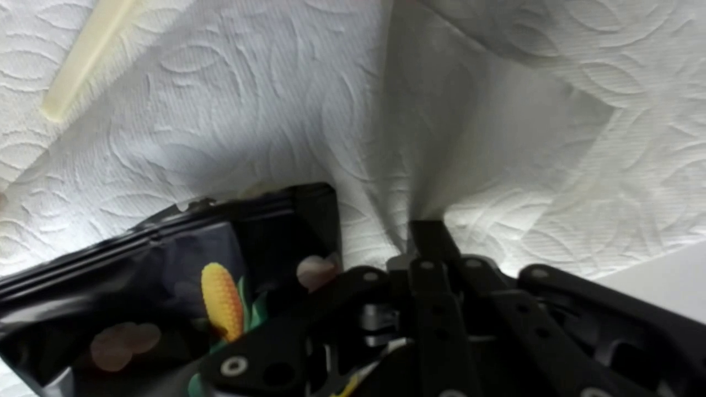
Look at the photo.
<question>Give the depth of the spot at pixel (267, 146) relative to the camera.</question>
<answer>0.166 m, roughly.</answer>
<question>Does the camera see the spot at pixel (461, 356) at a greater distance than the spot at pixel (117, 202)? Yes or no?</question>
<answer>no</answer>
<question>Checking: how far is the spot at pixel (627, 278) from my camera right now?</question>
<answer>0.181 m.</answer>
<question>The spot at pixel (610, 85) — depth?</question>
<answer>That's 0.161 m.</answer>
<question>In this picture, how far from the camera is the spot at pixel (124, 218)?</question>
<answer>It's 0.170 m away.</answer>
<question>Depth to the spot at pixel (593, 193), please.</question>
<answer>Somewhere near 0.169 m.</answer>
